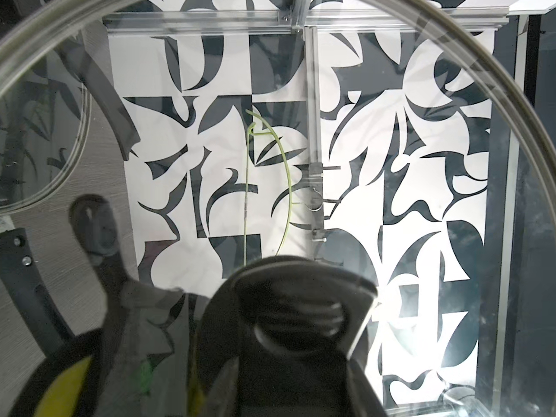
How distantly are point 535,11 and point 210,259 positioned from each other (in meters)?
1.009

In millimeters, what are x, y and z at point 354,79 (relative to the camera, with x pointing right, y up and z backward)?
(192, 298, -715)

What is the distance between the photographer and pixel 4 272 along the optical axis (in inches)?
10.00

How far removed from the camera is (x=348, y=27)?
694 mm

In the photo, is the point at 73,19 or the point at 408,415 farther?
the point at 408,415

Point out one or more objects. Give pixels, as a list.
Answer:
- glass (425, 151)

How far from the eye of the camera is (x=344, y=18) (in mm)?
677

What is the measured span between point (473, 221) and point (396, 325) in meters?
0.338

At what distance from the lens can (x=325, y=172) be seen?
732 millimetres

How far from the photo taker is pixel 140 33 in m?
0.677

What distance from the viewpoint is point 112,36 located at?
0.677 metres

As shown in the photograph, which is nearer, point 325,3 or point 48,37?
point 48,37

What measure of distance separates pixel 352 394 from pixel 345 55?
76.0cm

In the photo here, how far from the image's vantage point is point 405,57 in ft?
2.345

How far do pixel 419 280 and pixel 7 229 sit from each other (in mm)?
836

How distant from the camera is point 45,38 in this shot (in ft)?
0.388

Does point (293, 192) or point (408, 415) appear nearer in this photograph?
point (293, 192)

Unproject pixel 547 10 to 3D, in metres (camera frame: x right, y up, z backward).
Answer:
(0.679, 0.467, -0.712)
